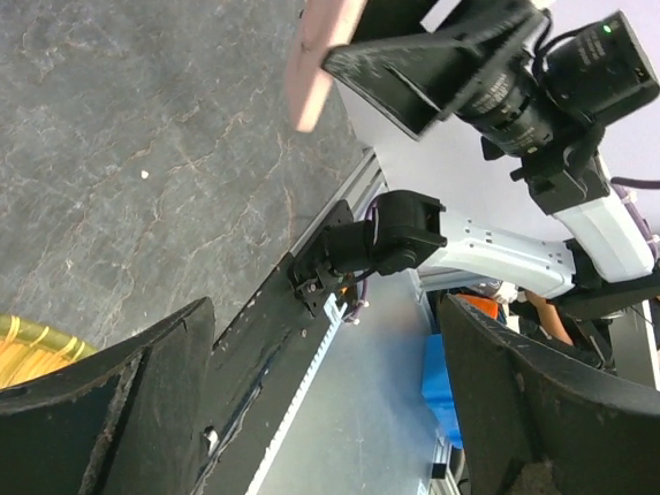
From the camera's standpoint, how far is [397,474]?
66.3cm

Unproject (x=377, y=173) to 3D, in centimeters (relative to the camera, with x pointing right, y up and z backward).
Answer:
(8.6, 13.5, -82.3)

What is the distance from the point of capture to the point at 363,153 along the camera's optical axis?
80.0 centimetres

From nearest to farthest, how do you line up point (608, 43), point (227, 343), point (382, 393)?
1. point (608, 43)
2. point (227, 343)
3. point (382, 393)

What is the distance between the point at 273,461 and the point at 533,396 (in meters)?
0.40

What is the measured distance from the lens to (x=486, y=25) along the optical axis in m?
0.26

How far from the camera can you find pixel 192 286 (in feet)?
1.25

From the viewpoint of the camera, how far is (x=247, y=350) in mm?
424

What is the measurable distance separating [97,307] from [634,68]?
392 millimetres

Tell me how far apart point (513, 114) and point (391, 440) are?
20.03 inches

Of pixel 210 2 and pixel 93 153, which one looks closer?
pixel 93 153

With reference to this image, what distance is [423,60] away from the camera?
268mm

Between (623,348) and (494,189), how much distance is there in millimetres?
514

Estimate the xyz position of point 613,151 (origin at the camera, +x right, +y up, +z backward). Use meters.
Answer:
(0.440, 0.149, -0.692)

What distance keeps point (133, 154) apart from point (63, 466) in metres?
0.33

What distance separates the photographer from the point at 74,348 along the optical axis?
0.810 feet

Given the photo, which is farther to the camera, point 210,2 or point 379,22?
point 210,2

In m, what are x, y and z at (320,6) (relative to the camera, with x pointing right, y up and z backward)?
(-0.006, 0.145, -0.269)

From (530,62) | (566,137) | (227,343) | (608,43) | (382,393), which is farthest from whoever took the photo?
(382,393)

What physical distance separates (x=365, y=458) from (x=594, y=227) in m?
0.39

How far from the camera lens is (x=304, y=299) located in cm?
51.5

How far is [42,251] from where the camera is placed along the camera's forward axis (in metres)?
0.28

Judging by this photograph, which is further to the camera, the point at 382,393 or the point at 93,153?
the point at 382,393
